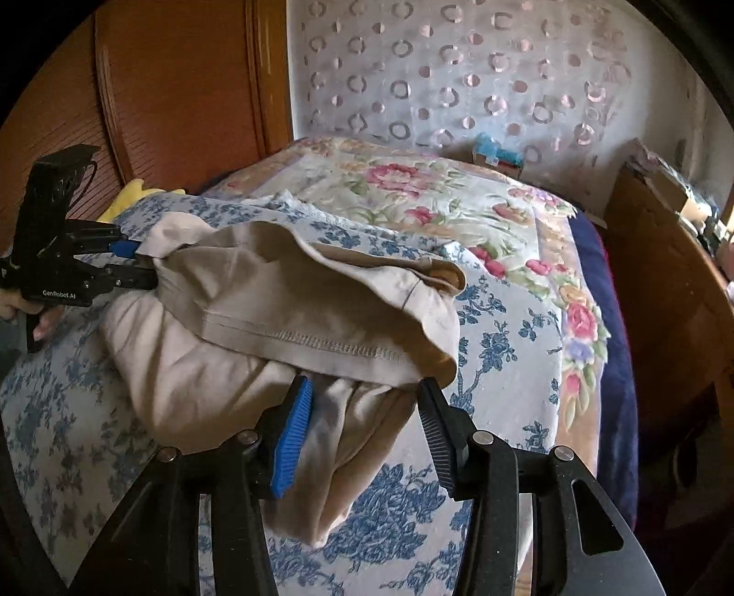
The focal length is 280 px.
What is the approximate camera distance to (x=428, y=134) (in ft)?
5.25

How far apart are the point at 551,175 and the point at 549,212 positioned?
0.84 metres

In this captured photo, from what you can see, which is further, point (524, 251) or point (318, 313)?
point (524, 251)

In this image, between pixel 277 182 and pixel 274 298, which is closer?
pixel 274 298

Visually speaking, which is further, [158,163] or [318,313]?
[158,163]

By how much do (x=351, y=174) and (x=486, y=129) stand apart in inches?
44.29

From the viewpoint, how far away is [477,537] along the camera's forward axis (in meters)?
0.04

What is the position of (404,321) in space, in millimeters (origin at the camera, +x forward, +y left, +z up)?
(130, -18, -4)

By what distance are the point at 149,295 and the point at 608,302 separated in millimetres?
957

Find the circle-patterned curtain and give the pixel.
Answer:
(459, 69)

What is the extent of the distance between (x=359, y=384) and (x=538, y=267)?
0.73 metres

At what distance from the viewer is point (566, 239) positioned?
78.6 cm

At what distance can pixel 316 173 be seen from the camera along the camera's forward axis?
3.265 feet

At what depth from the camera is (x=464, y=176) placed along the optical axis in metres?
1.03

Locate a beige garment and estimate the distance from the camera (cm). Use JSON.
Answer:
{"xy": [257, 294], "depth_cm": 14.5}

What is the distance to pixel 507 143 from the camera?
1408 millimetres

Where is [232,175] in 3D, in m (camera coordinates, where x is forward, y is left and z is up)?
(0.884, 0.493, 0.509)

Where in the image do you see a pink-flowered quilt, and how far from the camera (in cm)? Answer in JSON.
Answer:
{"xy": [413, 193], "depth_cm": 89.9}

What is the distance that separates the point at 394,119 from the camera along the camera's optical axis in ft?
5.26

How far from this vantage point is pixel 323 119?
1.78m
